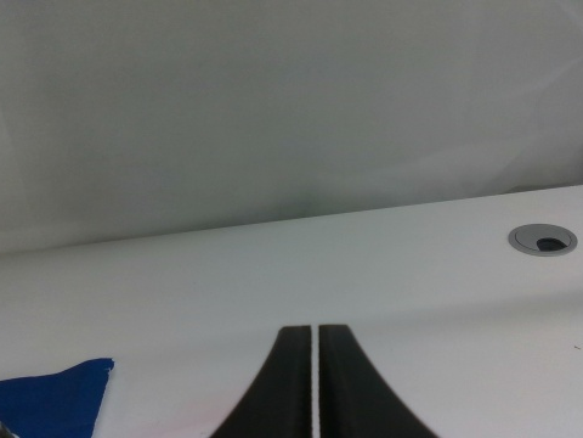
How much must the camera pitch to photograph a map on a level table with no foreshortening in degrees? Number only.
63
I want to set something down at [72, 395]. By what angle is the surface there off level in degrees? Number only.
1
